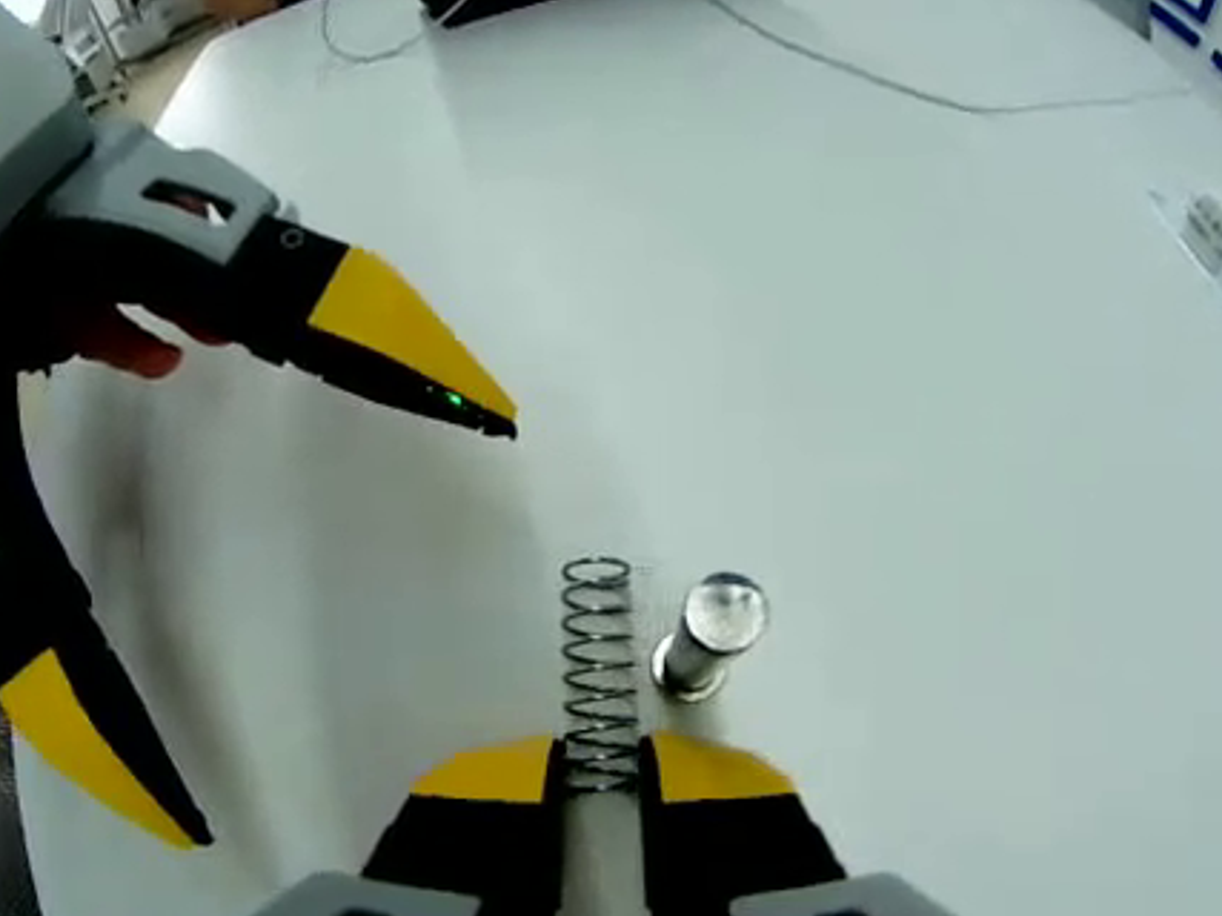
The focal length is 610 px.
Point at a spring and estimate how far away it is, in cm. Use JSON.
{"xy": [602, 659], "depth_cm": 13.0}
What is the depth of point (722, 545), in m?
0.142
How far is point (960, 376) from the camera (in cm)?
16.3
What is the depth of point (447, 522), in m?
0.147
